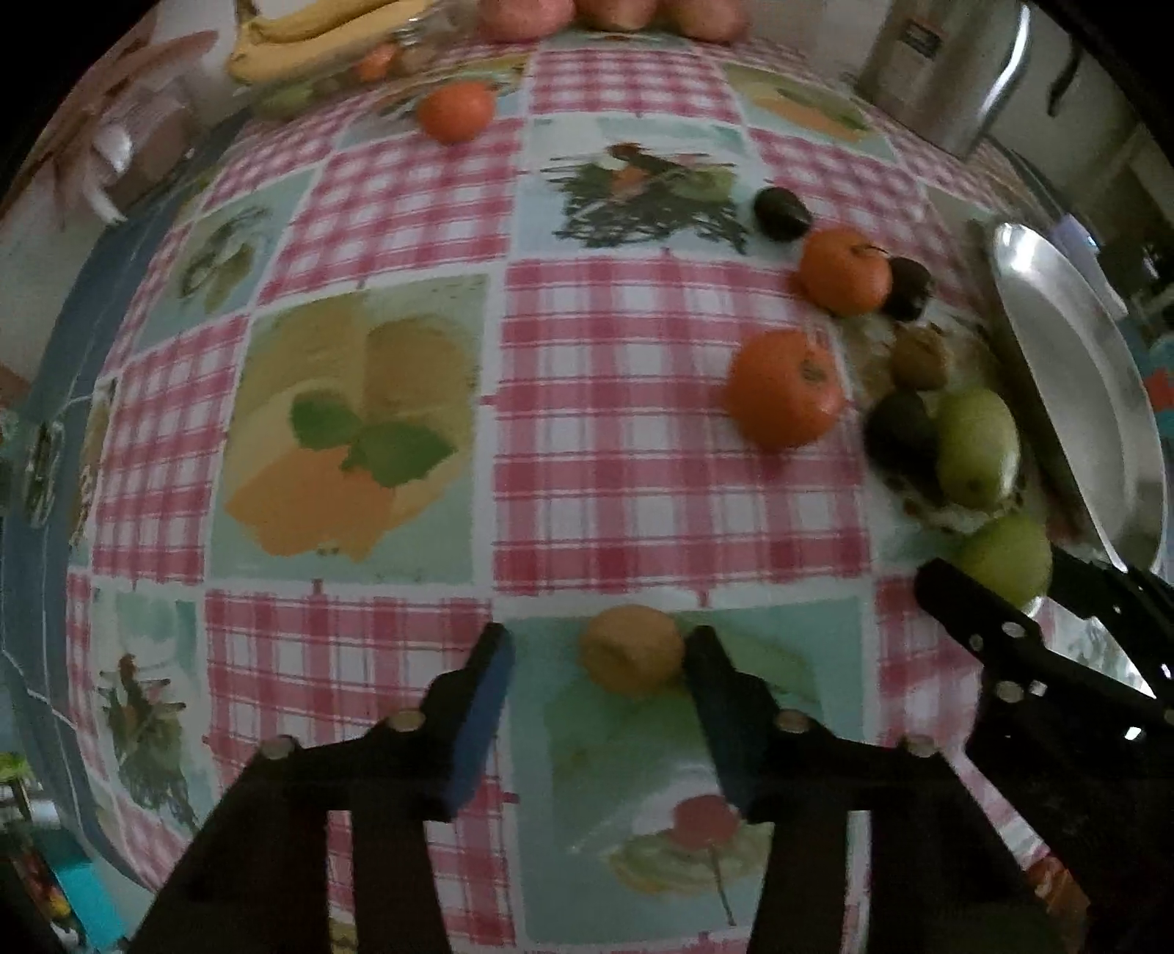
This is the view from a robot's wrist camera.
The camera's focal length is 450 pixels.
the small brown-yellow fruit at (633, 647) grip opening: 2.7 cm
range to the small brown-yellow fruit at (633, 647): 11.1 cm
